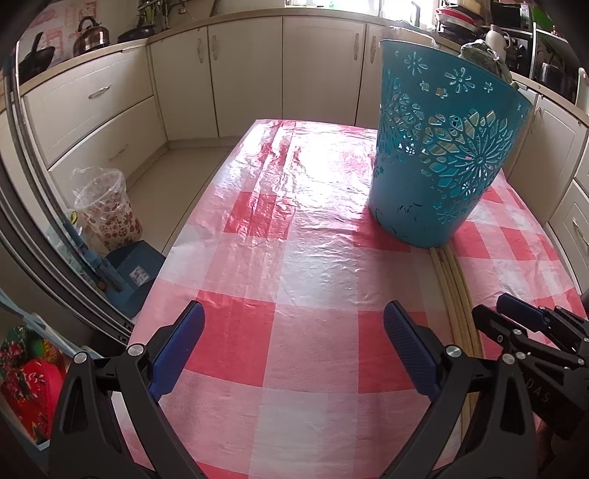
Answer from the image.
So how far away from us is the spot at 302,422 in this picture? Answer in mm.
92
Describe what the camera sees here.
The view is of a kitchen with pale cabinets along the walls and a table in the middle covered by a shiny red-and-white checked cloth. A teal container with flower-shaped cut-outs and some thin wooden sticks are on the table. Black gripper parts show at the bottom of the view, and a bin with a bag in it stands on the floor to the left.
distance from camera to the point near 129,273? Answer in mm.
626
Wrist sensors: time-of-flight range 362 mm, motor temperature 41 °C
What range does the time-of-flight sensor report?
362 mm
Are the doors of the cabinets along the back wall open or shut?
The doors of the back cabinets are shut.
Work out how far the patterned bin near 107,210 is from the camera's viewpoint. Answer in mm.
549
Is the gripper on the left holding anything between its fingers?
No, nothing.
